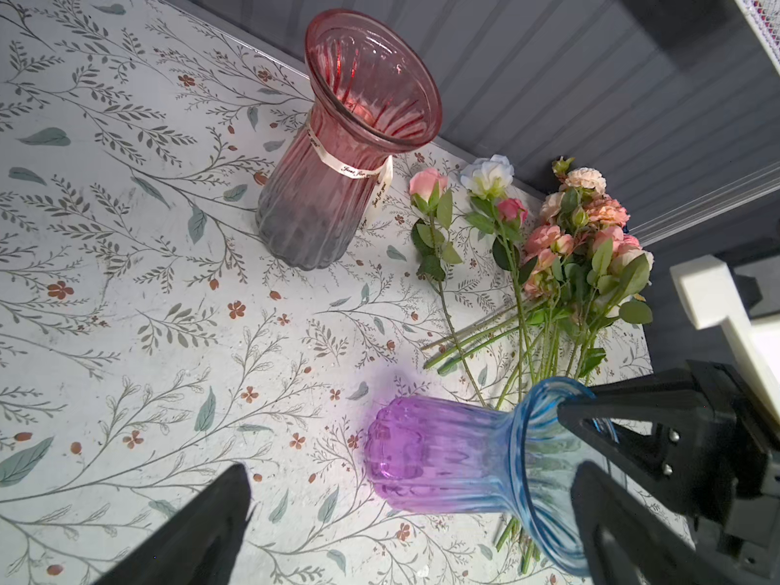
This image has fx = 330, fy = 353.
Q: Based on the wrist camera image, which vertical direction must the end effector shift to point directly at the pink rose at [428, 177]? Up
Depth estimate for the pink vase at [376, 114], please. 0.267 meters
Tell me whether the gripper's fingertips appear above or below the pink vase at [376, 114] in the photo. Below
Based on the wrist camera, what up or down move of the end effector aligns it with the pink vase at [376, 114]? 0.089 meters up
